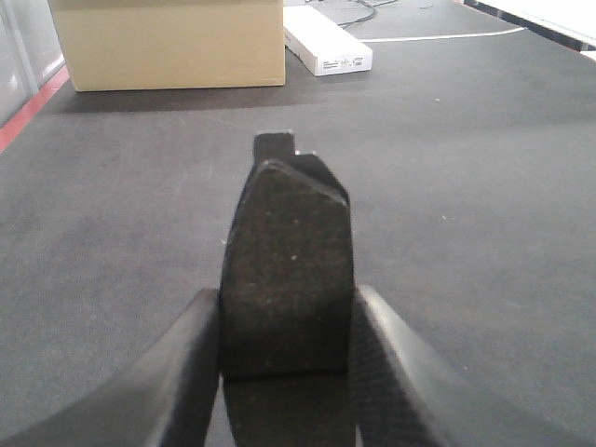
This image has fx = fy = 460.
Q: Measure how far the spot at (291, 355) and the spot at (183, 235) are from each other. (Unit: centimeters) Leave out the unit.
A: 43.8
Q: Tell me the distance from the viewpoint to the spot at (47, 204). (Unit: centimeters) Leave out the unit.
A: 60.7
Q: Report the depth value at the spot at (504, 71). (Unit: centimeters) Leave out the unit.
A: 103.3
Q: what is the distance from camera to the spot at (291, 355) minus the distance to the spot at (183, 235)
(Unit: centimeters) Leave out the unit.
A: -42.0
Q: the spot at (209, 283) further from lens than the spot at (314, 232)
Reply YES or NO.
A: YES
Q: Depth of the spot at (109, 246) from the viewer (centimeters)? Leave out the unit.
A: 53.1
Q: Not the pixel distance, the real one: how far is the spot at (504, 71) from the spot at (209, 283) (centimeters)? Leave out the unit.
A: 88.0
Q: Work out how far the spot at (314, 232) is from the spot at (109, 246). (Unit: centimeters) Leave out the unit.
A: 46.5
